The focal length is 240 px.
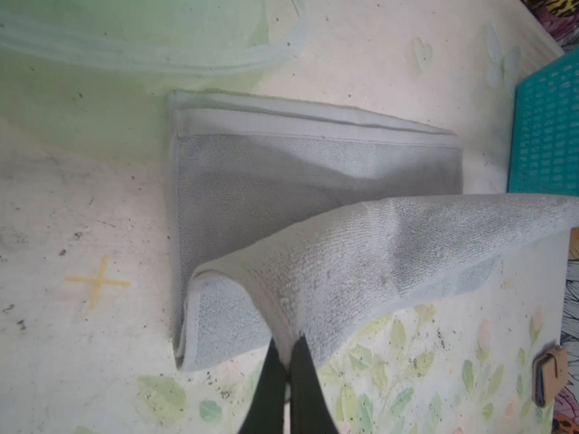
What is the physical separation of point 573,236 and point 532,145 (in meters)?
0.37

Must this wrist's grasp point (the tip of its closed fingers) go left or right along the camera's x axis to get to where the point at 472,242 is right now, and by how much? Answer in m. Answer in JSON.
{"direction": "right", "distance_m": 0.149}

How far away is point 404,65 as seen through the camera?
267mm

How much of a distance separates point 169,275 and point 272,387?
13.0 centimetres

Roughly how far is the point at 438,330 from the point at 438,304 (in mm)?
33

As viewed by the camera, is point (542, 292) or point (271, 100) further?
point (542, 292)

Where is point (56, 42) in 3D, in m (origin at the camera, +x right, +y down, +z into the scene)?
(-0.136, -0.095, 0.138)

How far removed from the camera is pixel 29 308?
0.14 metres

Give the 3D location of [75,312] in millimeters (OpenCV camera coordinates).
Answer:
(-131, 54, 150)

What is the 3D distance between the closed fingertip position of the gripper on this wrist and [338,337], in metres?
0.03

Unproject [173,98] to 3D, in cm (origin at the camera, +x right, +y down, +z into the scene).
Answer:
(-8.0, -7.7, 16.6)

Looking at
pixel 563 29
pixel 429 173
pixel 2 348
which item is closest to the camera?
pixel 2 348

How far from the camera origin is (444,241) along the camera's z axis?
0.19 m

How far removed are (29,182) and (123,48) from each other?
3.69 inches

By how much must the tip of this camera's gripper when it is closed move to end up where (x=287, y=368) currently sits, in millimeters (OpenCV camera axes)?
(1, -4, -19)

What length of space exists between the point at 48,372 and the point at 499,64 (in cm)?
58.4

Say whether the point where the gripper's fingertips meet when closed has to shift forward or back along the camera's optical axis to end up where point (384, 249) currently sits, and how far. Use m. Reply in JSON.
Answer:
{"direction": "forward", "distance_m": 0.071}

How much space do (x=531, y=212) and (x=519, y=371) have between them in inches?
14.82

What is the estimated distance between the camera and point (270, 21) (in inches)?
7.66

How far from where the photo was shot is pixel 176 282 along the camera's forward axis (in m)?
0.17

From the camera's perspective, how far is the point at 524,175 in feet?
1.17

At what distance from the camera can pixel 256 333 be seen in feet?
0.64

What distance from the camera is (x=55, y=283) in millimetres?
145

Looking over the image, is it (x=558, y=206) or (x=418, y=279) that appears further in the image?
(x=558, y=206)

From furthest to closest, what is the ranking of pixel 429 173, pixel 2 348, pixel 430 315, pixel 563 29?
pixel 563 29, pixel 430 315, pixel 429 173, pixel 2 348

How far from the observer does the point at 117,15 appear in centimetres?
15.0

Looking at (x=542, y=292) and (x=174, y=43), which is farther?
(x=542, y=292)
